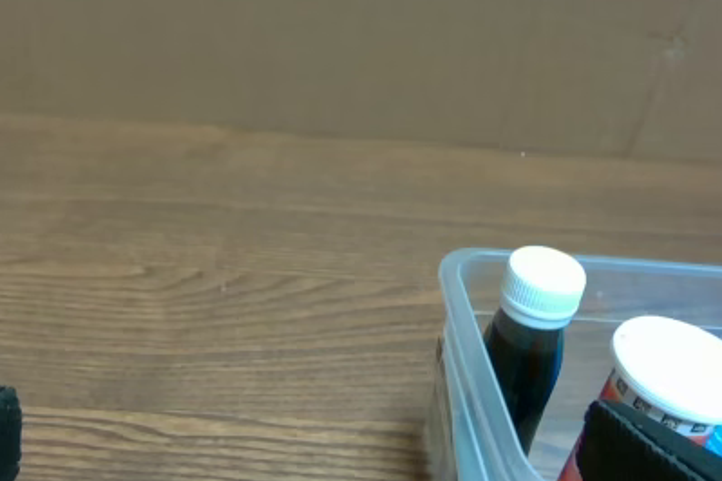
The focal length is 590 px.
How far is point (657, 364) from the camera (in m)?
0.154
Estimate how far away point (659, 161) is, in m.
0.622
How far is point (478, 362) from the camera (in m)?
0.206
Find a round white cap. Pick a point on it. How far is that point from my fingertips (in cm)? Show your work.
Where the fingertips would meet: at (292, 420), depth ≈ 9.5 cm
Round white cap: at (543, 282), depth ≈ 22.1 cm
Forward = object depth - fingertip depth = 22.1 - 9.5 = 12.6 cm
Right of the fingertips ≈ 9.3 cm
Down from the fingertips ≈ -0.7 cm
Distance = √(forward² + right² + down²) = √(12.6² + 9.3² + (-0.7)²) = 15.7 cm
